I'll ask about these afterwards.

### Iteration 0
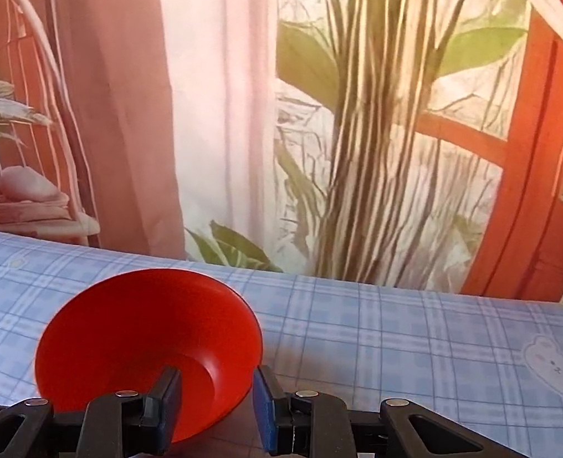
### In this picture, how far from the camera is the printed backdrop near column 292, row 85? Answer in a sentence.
The camera sees the printed backdrop near column 292, row 85 at a depth of 31.8 cm.

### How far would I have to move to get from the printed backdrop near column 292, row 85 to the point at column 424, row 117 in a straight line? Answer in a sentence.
A straight line from the printed backdrop near column 292, row 85 to the point at column 424, row 117 would be 10.5 cm long.

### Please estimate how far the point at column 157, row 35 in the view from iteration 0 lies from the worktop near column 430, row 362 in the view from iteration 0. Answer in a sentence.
distance from the point at column 157, row 35 in the view from iteration 0 to the worktop near column 430, row 362 in the view from iteration 0 is roughly 32.2 cm


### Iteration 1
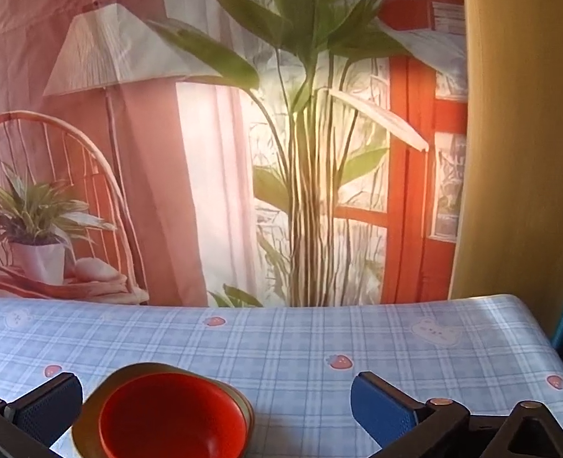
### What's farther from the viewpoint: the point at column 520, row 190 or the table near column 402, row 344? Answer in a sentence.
Of the point at column 520, row 190 and the table near column 402, row 344, the more remote from the camera is the point at column 520, row 190.

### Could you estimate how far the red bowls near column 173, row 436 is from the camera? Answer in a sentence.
Along the camera's viewing axis, the red bowls near column 173, row 436 are 33.0 cm out.

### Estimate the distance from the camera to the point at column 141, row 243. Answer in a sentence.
From where the picture was taken, the point at column 141, row 243 is about 65.5 cm away.

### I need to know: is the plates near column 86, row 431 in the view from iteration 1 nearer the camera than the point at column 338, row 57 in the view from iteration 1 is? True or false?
true

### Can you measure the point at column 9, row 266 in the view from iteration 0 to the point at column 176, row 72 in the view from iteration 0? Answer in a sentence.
The direct distance between the point at column 9, row 266 in the view from iteration 0 and the point at column 176, row 72 in the view from iteration 0 works out to 22.4 cm.

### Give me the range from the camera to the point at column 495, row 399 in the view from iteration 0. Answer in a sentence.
The camera sees the point at column 495, row 399 in the view from iteration 0 at a depth of 22.6 cm.

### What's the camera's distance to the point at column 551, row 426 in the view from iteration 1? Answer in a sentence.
Along the camera's viewing axis, the point at column 551, row 426 in the view from iteration 1 is 7.2 cm out.

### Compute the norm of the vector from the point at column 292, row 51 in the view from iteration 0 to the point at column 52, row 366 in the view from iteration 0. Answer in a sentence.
The actual distance between the point at column 292, row 51 in the view from iteration 0 and the point at column 52, row 366 in the view from iteration 0 is close to 26.8 cm.

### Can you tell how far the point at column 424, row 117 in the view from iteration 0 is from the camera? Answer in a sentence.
Relative to the camera, the point at column 424, row 117 in the view from iteration 0 sits at a depth of 30.1 cm.

